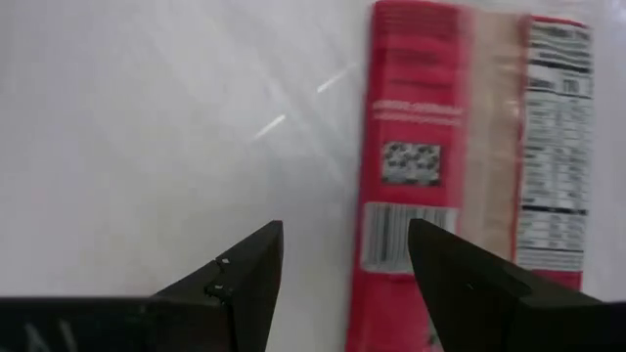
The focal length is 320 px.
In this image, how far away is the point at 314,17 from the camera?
0.449ft

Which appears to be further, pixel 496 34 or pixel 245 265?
pixel 496 34

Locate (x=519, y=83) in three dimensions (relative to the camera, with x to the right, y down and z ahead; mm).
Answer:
(85, -39, 130)

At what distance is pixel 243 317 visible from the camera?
6.6 cm

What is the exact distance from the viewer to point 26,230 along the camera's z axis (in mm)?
126

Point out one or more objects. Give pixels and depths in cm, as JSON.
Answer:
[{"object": "label-up bag", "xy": [460, 147], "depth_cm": 12.7}]

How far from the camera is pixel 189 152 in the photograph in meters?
0.131

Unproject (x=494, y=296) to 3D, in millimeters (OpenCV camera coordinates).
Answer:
(36, 24, 63)

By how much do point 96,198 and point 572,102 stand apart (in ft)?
0.661

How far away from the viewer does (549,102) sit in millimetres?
131

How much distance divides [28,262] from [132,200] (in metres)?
0.046

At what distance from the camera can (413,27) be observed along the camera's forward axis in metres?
0.128

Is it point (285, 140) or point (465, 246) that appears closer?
point (465, 246)

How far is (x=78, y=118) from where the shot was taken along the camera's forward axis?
12.8 cm

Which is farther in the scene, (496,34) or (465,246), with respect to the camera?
(496,34)

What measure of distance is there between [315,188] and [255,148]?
3.0cm

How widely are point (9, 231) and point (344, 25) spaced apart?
0.161 meters

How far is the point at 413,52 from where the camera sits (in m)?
0.127
